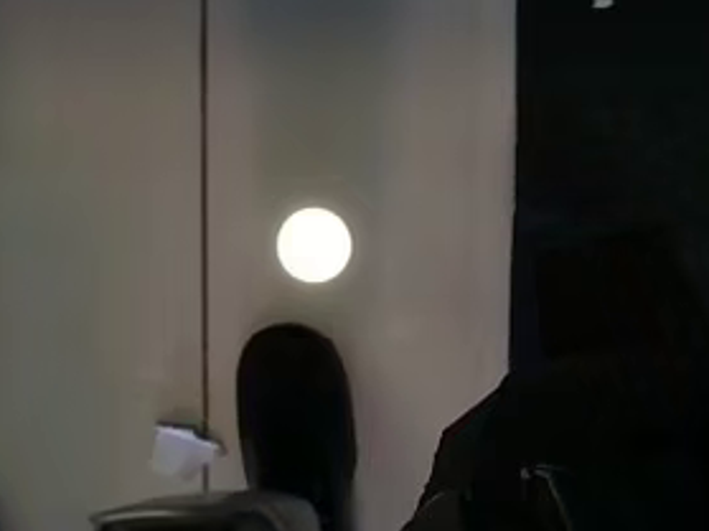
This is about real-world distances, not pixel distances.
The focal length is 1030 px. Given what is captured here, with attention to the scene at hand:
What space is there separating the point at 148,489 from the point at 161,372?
7.1 cm

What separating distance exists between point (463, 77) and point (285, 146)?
11.4cm

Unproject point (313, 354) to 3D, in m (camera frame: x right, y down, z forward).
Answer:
(-0.024, 0.053, 0.610)

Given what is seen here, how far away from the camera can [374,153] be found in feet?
2.06

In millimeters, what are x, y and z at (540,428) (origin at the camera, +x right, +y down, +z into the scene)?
(21, 18, 113)

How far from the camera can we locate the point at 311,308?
626 mm

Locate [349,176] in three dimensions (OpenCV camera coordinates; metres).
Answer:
(-0.003, -0.053, 0.630)

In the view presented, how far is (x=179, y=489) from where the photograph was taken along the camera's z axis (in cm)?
61.9

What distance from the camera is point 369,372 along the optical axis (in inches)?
24.37

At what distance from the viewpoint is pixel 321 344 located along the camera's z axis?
24.20 inches

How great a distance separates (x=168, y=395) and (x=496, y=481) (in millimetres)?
539

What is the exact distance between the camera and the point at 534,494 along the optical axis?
0.302 feet

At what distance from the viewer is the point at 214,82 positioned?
0.64 metres

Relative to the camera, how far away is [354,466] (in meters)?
0.61

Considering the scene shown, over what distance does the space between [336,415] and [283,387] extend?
36 millimetres

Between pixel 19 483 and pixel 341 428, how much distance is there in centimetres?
20.0

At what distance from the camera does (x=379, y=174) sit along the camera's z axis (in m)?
0.63

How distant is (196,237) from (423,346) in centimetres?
15.2
